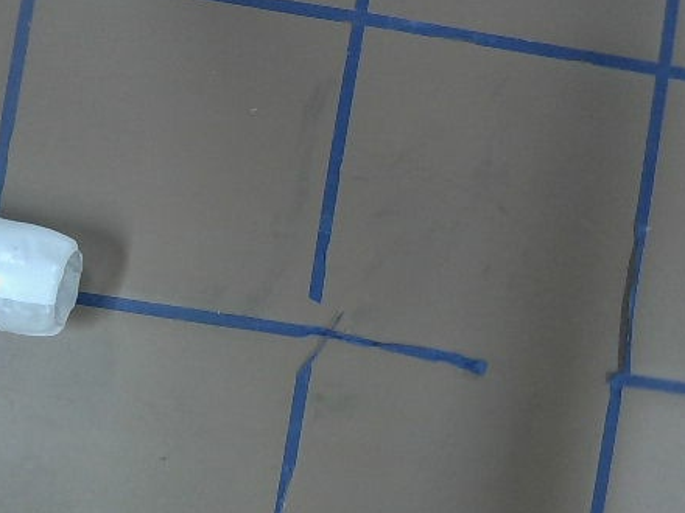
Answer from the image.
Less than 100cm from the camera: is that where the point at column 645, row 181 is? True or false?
true

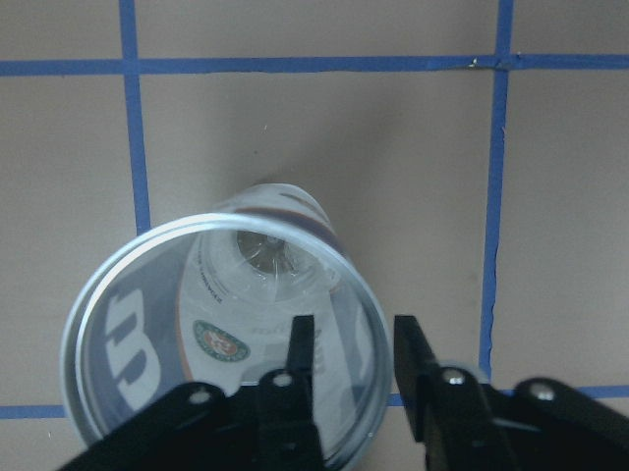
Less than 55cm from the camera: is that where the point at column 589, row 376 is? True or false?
true

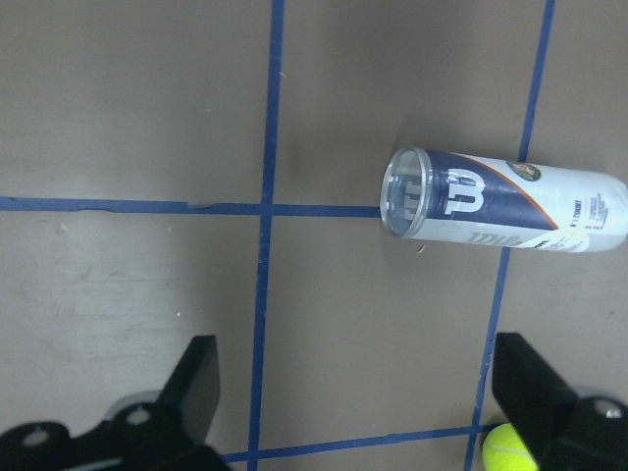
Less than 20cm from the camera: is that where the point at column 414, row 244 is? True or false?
false

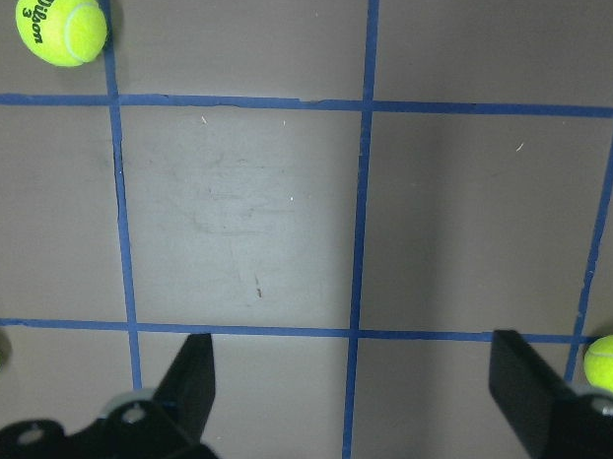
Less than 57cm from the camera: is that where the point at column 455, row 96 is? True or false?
true

